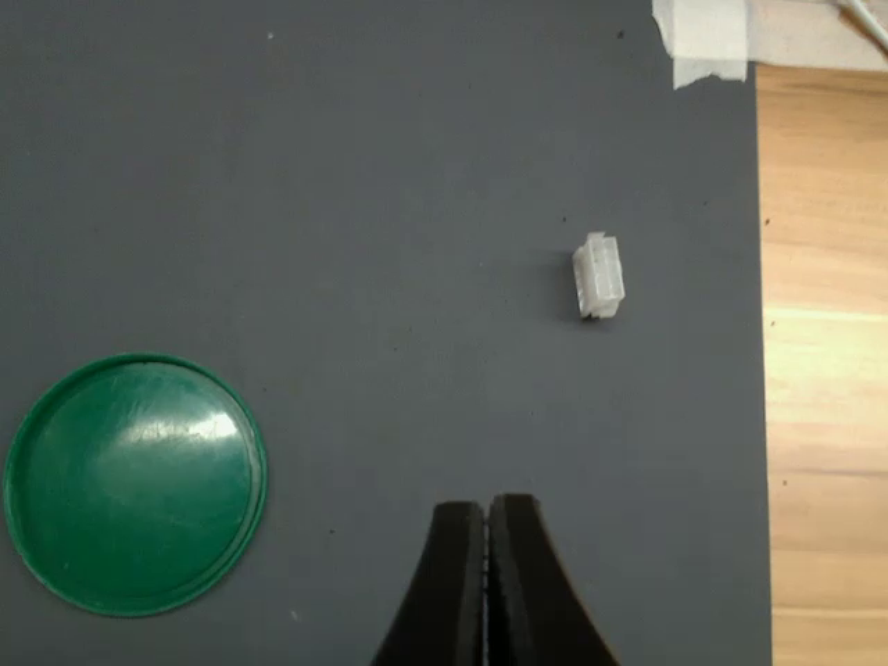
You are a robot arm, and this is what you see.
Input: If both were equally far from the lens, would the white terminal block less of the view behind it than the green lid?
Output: yes
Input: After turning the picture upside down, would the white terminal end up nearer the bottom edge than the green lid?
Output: yes
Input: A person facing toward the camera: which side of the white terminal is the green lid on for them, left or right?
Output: right
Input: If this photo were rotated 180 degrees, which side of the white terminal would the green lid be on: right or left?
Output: right
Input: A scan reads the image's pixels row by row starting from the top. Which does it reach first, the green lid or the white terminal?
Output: the white terminal
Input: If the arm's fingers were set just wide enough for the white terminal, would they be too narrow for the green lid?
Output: yes
